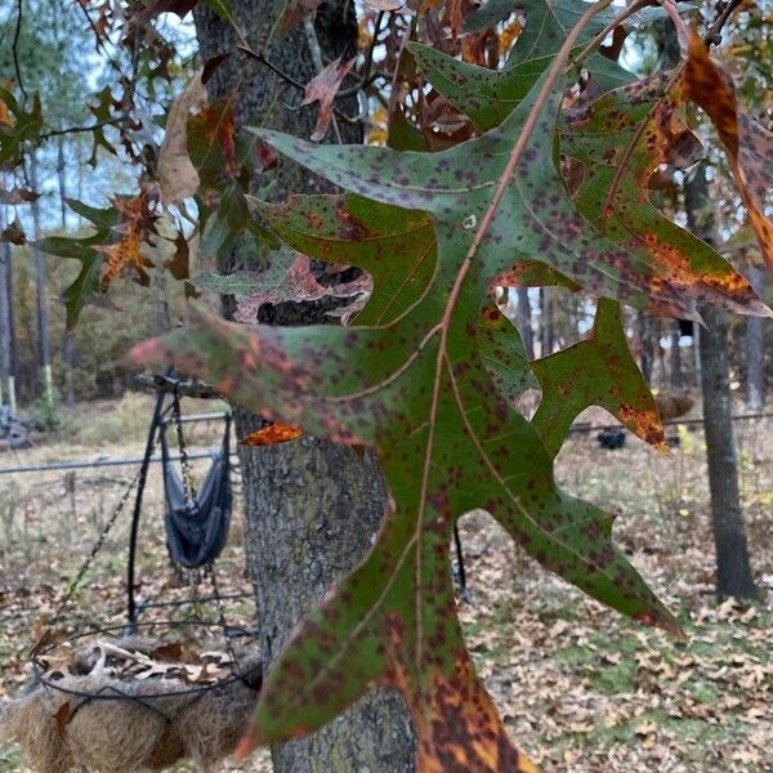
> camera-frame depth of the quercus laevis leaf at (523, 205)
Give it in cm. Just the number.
33.5
